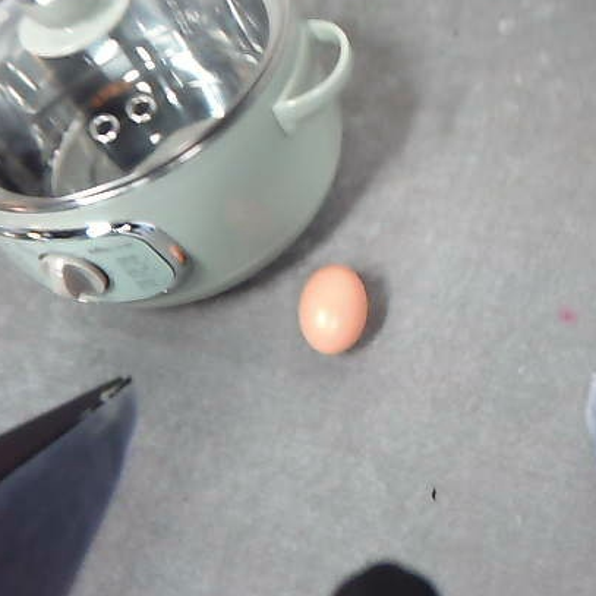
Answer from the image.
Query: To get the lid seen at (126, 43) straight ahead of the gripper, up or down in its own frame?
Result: up
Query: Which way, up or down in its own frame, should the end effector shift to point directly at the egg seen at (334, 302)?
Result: down
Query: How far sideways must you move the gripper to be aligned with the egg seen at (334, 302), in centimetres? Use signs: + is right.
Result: -2.5
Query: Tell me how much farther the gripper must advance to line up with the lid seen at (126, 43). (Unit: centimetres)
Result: 37.4
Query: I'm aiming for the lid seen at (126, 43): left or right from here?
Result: left
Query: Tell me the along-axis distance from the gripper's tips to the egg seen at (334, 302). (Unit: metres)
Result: 0.248
